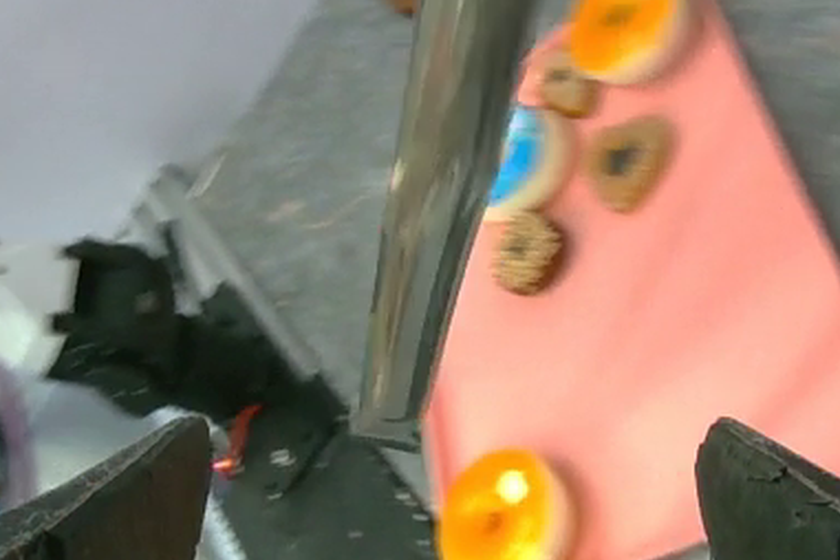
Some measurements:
Input: To spot the orange donut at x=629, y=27 near the end of an edge-to-edge sweep of the photo, should the sweep begin at the left or right edge?
Output: Left.
Input: In an upside-down mirrored copy of this picture, flipped only top to bottom, which half holds the brown cookie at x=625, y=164: left or right?
Output: Right.
Input: If the gripper is at the image centre, which way, left or right, must it move in the image to reach the brown cookie?
Output: Right.
Input: Suppose a haze effect is added that grows stronger toward the top of the picture; which of the brown cookie or the orange donut looks hazier?
Output: The orange donut.
